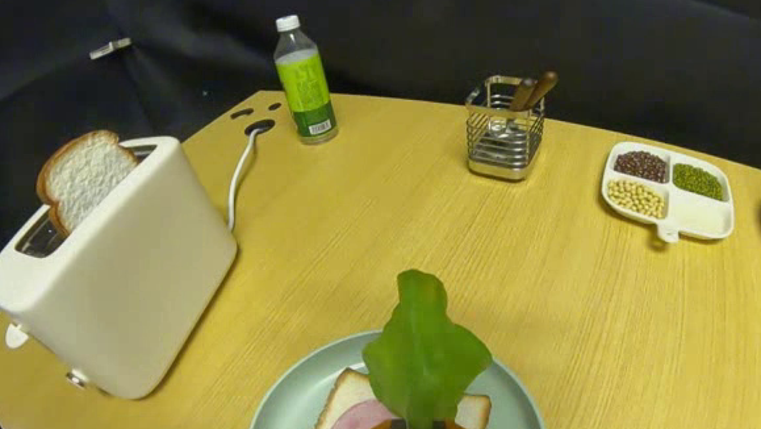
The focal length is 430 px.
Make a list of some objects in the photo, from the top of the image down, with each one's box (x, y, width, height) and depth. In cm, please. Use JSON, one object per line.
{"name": "green bottle", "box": [275, 14, 63, 129], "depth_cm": 50.3}
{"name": "metal wire basket", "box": [465, 75, 80, 105], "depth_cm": 47.3}
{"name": "bread slice", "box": [37, 130, 101, 107], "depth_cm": 25.0}
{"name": "white divided tray", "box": [599, 141, 137, 101], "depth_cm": 40.2}

